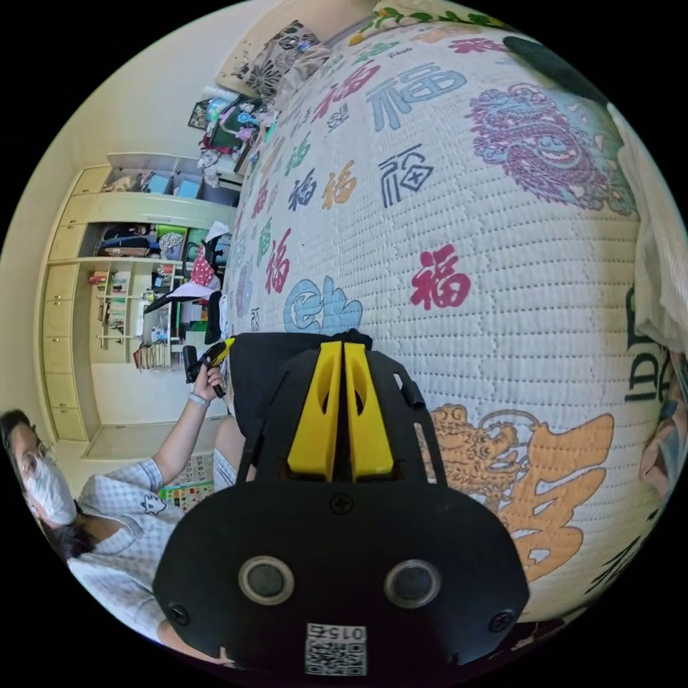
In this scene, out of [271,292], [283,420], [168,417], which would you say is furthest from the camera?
[168,417]

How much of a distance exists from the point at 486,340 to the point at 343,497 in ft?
0.359

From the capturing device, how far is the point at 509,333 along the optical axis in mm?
90

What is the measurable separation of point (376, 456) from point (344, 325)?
0.474ft

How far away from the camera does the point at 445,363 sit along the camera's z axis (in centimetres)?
12.1

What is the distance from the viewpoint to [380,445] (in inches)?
2.55

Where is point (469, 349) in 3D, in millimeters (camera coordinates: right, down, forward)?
(76, 0, 109)

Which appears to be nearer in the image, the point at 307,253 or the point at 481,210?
the point at 481,210

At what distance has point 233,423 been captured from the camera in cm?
56.1

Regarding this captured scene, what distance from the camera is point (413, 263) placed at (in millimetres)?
137

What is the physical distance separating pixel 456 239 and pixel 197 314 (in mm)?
2581

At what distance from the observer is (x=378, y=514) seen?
0.042 meters

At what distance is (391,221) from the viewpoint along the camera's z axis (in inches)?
5.77

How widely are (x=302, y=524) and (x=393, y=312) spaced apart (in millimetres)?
143

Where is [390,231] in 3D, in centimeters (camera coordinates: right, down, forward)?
(3.9, -9.7, 14.8)

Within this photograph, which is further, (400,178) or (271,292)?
(271,292)

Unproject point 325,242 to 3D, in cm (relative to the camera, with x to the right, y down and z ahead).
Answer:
(-2.2, -12.4, 21.4)

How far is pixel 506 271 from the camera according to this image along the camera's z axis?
8.9cm

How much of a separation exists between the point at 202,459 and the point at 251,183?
2.143 meters

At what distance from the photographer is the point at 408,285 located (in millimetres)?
142

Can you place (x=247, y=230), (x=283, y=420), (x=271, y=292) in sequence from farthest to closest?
1. (x=247, y=230)
2. (x=271, y=292)
3. (x=283, y=420)

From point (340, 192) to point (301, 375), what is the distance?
220 mm

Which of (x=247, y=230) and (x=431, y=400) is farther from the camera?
(x=247, y=230)
